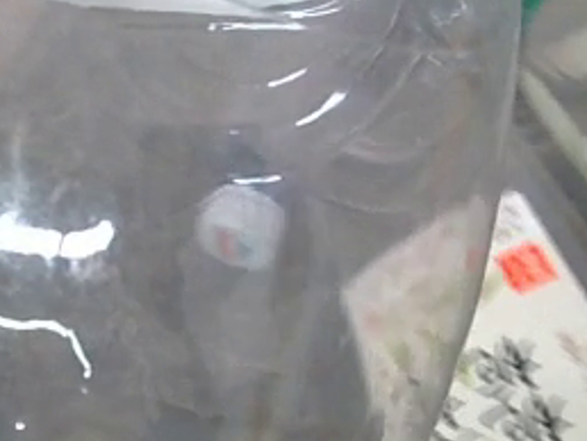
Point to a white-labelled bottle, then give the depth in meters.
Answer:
[542,360], 0.215 meters

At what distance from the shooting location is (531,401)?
21.1 centimetres

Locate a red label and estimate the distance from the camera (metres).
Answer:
(528, 269), 0.234 metres

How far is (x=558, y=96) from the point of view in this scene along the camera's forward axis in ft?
0.868

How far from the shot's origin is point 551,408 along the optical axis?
0.207 metres

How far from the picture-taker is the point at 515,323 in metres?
0.225

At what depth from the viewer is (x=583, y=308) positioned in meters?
0.220

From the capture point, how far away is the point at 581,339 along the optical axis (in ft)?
0.704
